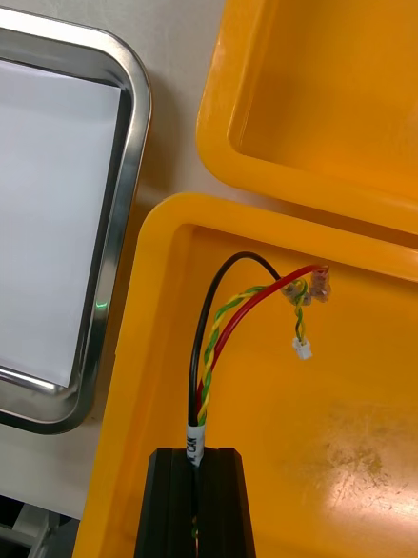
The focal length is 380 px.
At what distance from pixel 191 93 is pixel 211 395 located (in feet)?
0.67

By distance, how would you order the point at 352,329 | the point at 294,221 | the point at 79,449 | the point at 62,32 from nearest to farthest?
the point at 294,221, the point at 62,32, the point at 352,329, the point at 79,449

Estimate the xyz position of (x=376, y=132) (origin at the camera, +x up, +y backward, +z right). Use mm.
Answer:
(87, -226, 100)

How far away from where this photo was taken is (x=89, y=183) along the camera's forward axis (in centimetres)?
24.3

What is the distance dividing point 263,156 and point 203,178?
4.0 cm

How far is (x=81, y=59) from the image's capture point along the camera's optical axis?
0.691ft

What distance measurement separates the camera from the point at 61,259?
257 millimetres

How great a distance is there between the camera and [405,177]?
0.23m

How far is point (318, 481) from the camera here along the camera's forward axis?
0.923 feet

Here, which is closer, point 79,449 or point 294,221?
point 294,221

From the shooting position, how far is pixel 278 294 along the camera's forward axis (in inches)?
9.92

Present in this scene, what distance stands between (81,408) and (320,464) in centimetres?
17.7

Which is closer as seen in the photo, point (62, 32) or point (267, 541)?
point (62, 32)

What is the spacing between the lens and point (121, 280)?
25.1 centimetres

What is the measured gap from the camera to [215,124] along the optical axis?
0.17 m

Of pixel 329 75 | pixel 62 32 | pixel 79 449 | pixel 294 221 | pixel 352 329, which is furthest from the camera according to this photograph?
pixel 79 449

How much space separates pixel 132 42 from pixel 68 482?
0.33 meters

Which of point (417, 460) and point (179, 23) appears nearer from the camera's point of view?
point (179, 23)

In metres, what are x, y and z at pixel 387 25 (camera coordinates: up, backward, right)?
(0.144, -0.213, 0.101)

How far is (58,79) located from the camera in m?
0.23

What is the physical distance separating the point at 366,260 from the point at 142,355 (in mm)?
122

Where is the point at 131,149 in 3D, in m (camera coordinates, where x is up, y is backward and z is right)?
(0.073, -0.209, -0.043)

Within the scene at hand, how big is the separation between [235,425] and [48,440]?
0.498ft
